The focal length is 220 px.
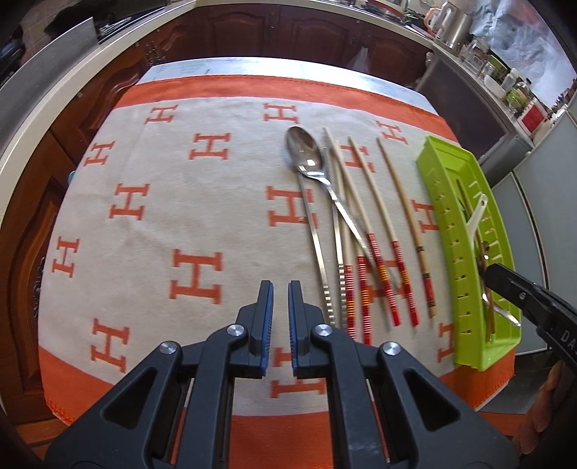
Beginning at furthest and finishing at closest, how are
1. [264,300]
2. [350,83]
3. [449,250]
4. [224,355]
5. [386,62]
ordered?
[386,62]
[350,83]
[449,250]
[264,300]
[224,355]

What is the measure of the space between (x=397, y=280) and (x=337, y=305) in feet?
0.230

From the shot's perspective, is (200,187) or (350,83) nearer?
(200,187)

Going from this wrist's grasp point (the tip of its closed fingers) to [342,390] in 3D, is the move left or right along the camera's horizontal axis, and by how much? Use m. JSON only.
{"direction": "right", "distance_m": 0.018}

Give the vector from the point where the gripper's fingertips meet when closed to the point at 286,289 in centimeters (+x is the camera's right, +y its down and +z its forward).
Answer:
(0.3, 1.8, 5.0)

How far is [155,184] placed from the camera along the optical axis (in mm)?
207

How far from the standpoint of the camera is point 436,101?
69.9 cm

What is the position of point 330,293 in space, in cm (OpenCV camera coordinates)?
(4.1, 5.7, 18.2)

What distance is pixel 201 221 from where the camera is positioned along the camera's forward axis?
0.644 feet

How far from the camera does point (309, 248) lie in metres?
0.198

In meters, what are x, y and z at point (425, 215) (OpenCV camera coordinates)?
(0.176, -0.014, 0.233)

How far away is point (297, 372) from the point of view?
6.5 centimetres

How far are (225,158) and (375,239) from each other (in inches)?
6.96

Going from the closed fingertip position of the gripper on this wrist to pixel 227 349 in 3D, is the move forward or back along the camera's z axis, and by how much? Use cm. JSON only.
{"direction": "back", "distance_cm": 6.3}

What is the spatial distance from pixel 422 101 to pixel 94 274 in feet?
2.201

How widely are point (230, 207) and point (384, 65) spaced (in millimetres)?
1093

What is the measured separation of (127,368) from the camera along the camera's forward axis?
128 mm

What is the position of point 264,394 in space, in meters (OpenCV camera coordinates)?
(-0.015, 0.134, 0.140)

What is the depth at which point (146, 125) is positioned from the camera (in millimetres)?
244

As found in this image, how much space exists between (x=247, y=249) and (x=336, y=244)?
81 millimetres

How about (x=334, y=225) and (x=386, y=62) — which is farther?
(x=386, y=62)

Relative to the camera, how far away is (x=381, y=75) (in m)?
0.830

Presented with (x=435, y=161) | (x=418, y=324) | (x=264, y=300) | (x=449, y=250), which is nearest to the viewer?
(x=264, y=300)

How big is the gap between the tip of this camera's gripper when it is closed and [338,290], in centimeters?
7.5

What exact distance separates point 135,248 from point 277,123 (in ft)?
0.723

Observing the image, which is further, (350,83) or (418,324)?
(350,83)

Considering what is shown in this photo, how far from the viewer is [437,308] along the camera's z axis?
0.604ft
